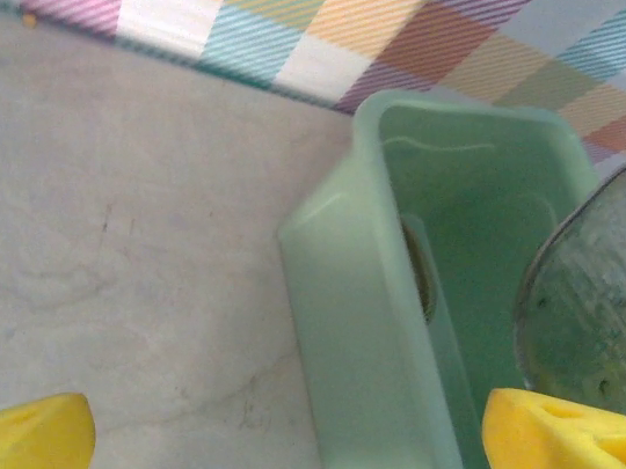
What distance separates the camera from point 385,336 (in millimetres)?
296

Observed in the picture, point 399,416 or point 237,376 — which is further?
point 237,376

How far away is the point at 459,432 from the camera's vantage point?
0.489 meters

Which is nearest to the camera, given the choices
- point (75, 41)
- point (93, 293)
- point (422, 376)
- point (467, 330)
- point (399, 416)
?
point (422, 376)

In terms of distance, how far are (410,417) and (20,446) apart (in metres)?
0.245

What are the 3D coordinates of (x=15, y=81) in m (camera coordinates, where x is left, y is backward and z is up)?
(0.263, -0.386, 0.136)

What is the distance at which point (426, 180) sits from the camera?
468 mm

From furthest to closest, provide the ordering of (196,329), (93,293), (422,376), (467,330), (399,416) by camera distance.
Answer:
1. (467,330)
2. (196,329)
3. (93,293)
4. (399,416)
5. (422,376)

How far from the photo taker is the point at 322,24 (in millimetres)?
460

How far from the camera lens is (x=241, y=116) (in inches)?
19.38

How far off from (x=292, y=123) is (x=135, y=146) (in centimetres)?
18.3

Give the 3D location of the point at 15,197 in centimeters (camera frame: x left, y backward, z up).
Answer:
(24.4, -35.6, 3.1)

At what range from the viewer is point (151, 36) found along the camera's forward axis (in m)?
0.460

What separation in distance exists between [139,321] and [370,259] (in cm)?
20.2

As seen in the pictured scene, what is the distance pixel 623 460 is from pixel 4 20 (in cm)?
51.9

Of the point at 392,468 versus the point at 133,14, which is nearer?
the point at 392,468

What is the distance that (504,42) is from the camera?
491mm

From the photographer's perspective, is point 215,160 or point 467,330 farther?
point 467,330

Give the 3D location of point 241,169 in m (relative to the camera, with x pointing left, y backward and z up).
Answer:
(0.074, -0.470, 0.067)

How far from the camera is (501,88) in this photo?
1.836ft

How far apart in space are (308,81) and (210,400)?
0.364 m

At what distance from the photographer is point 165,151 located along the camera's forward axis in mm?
435

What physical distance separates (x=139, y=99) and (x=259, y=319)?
245 mm
